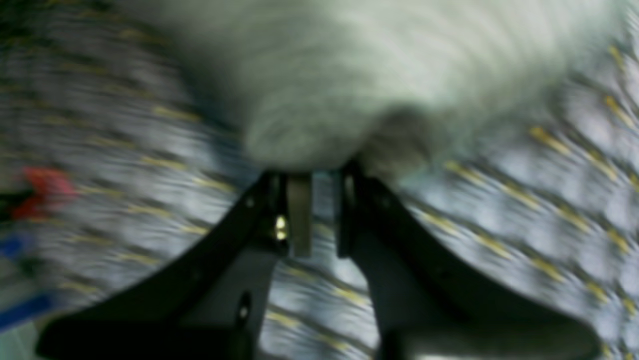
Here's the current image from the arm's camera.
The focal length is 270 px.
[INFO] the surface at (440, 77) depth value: 13 centimeters
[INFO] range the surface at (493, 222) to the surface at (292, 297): 11 centimeters
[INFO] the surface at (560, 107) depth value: 13 centimeters
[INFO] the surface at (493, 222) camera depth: 14 centimeters
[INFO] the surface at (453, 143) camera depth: 13 centimeters
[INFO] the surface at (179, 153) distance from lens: 15 centimeters
